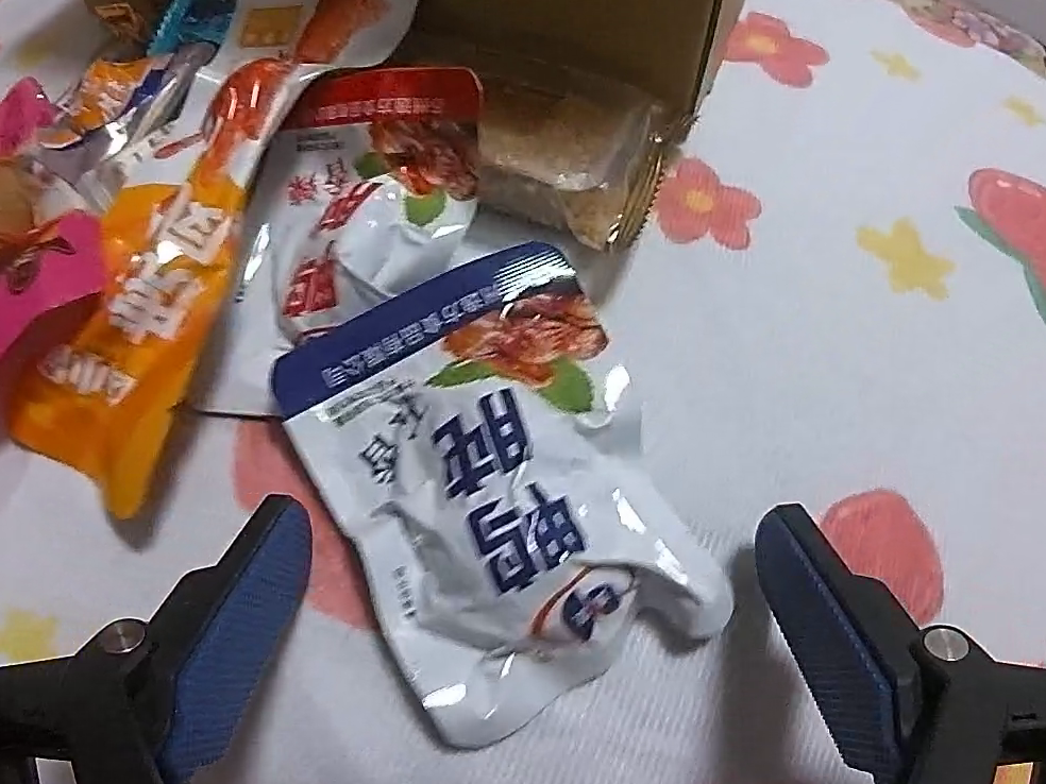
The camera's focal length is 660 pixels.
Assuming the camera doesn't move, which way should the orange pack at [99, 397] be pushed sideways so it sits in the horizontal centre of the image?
right

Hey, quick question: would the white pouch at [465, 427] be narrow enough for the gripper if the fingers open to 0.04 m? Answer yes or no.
no

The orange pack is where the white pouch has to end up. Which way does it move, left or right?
left

